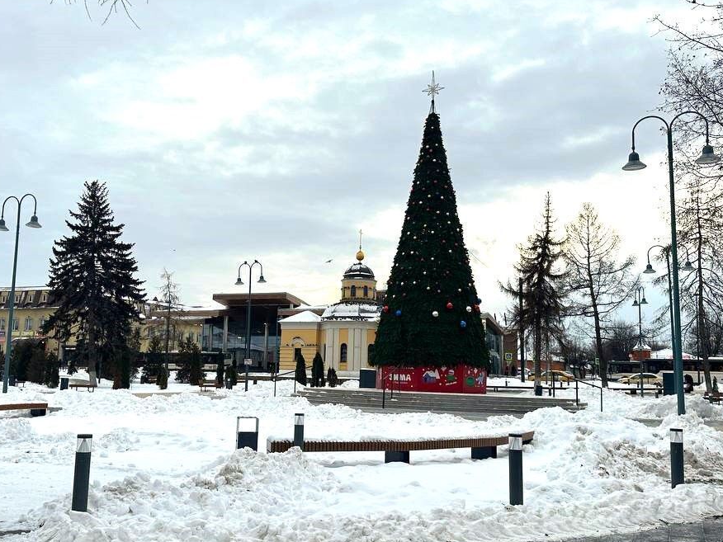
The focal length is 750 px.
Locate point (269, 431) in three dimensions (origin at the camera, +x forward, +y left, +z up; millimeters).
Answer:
(18235, 2252, -3899)

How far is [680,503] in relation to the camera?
31.6 feet

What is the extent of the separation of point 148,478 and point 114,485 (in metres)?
0.45

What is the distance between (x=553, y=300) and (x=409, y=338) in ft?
56.0

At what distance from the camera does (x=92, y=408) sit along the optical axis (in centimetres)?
2386

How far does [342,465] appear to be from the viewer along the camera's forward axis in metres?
12.2

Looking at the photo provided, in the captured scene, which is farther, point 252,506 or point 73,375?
point 73,375

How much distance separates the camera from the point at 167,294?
68.3 metres

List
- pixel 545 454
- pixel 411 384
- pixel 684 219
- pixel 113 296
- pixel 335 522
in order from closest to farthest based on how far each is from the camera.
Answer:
pixel 335 522 < pixel 545 454 < pixel 684 219 < pixel 411 384 < pixel 113 296

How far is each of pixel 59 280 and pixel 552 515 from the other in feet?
151

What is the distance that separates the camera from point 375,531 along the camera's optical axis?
7.57 meters

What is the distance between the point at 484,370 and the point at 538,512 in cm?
2729

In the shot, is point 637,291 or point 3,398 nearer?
point 3,398

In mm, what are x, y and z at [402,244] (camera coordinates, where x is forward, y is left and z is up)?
(35102, -1885, 1240)

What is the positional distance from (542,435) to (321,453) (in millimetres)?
4343

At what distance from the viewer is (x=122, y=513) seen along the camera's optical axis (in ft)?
24.6

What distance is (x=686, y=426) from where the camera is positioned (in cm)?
2008

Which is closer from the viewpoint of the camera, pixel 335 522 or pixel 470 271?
pixel 335 522

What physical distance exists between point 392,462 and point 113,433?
18.6ft

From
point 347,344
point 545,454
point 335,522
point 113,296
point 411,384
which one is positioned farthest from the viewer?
point 347,344

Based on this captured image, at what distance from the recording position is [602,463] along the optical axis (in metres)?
11.7

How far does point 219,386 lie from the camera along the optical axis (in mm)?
40494

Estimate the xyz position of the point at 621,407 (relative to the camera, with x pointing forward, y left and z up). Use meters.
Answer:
(30.57, -10.31, -5.45)
